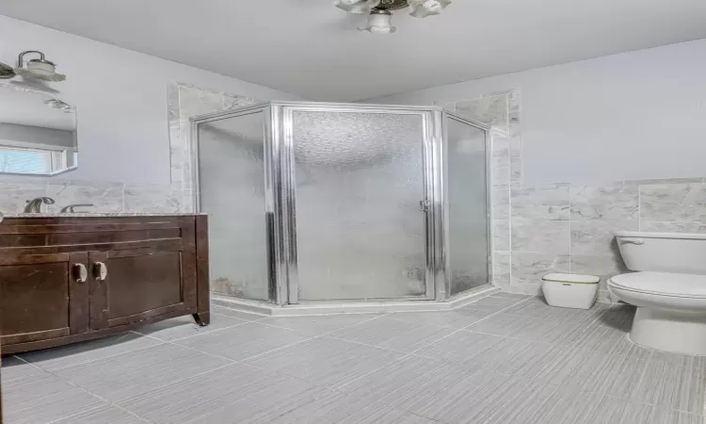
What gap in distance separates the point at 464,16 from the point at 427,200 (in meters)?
1.13

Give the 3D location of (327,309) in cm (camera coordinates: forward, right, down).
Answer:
(290, -16, 60)

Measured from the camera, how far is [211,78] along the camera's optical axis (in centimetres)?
347

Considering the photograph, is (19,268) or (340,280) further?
(340,280)

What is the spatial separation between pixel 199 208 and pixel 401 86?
191cm

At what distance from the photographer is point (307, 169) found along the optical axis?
3.02 m

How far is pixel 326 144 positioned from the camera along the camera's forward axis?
3047 millimetres

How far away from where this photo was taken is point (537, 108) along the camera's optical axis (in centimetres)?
345

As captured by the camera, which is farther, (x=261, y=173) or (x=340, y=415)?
(x=261, y=173)

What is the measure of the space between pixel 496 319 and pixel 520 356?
0.68m

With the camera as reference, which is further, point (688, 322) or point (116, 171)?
point (116, 171)

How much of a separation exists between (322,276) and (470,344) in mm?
1115

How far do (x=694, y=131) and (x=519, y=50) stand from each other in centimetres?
117

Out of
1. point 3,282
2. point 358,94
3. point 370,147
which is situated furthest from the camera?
point 358,94

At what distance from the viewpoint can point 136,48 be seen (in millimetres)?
2961

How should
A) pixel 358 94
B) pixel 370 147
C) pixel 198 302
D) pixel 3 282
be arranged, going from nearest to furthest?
pixel 3 282, pixel 198 302, pixel 370 147, pixel 358 94

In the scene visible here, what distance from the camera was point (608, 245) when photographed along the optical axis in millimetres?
3178

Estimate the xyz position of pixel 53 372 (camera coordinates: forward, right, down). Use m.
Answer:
(1.92, -1.23, 0.66)

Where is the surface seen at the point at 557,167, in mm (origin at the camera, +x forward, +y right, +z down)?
(3367, 1475, -322)

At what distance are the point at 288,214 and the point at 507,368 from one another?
5.33 ft

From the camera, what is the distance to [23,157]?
2.50m

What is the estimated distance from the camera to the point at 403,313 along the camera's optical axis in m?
2.90

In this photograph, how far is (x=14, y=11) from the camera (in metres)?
2.40
